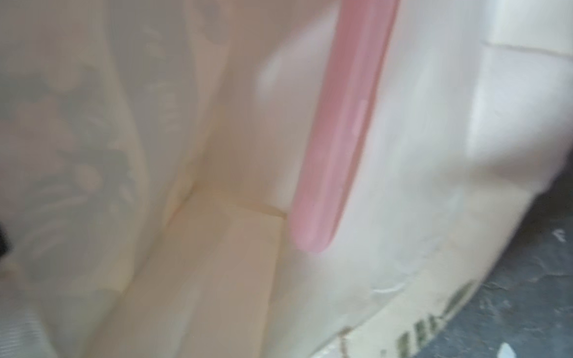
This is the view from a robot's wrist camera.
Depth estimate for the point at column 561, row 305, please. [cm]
12.3
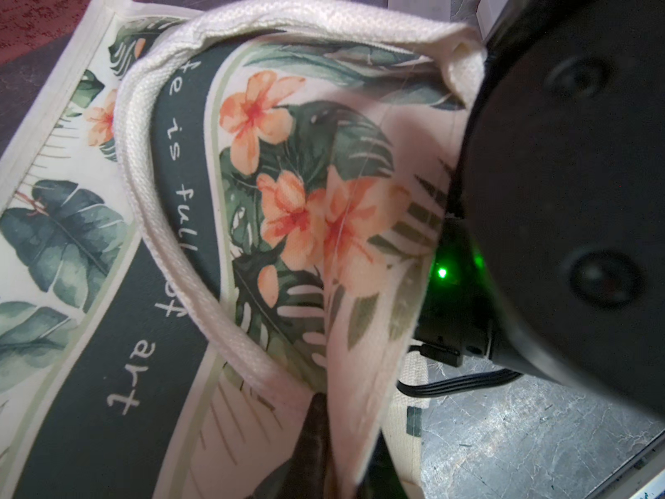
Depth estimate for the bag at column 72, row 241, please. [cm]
16.5
